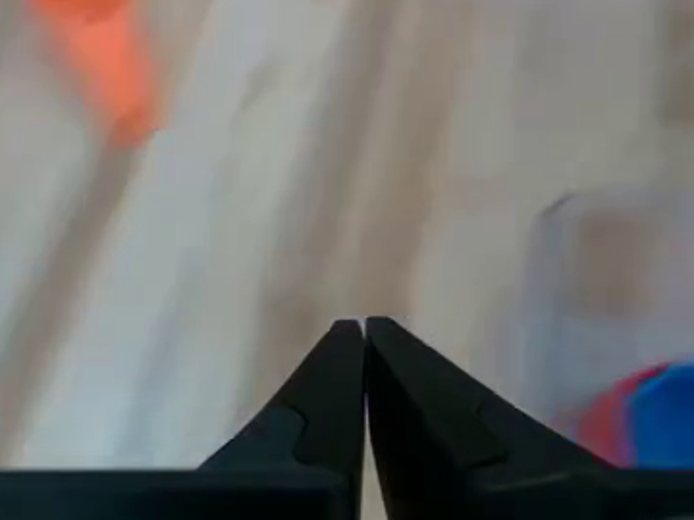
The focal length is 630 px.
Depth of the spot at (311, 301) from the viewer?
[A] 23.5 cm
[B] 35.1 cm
B
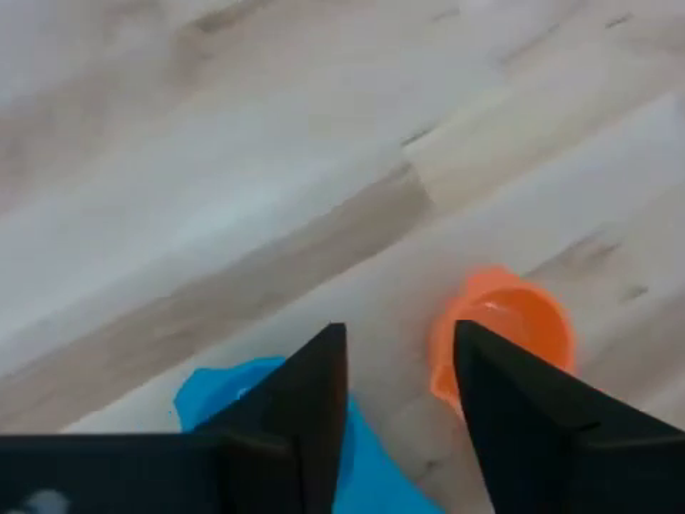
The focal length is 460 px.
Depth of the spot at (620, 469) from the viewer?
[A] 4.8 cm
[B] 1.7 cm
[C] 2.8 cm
A
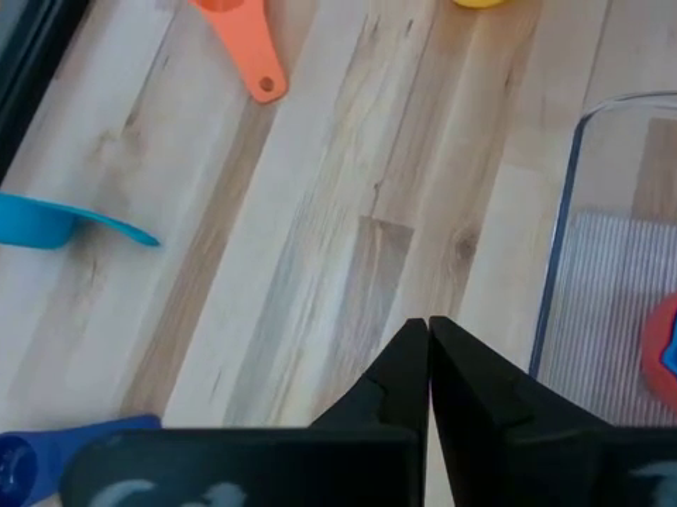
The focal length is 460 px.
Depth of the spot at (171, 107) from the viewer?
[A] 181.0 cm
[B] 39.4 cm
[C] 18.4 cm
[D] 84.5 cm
B
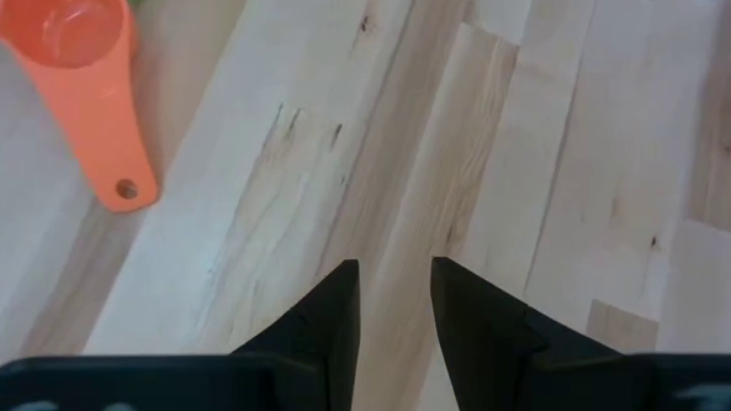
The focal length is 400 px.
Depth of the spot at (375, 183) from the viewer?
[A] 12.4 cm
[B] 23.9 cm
B
